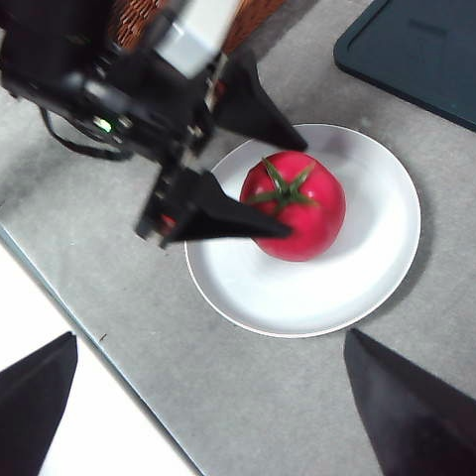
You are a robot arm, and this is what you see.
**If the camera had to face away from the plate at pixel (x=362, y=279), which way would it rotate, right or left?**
left

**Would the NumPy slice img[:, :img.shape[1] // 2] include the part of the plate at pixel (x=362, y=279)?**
no

